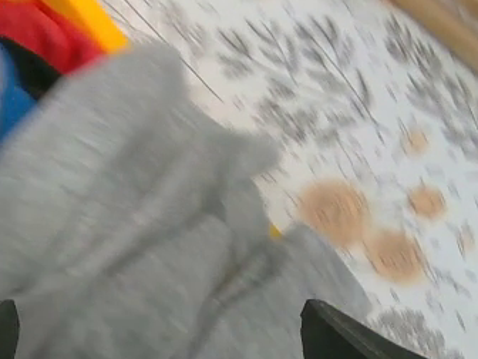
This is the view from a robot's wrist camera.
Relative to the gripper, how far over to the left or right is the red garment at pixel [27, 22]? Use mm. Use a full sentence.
Lining my fingers up with the red garment at pixel [27, 22] takes a sideways move of 66 millimetres left.
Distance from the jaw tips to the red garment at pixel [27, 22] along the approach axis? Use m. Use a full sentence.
The approach-axis offset between the TCP and the red garment at pixel [27, 22] is 0.178 metres.
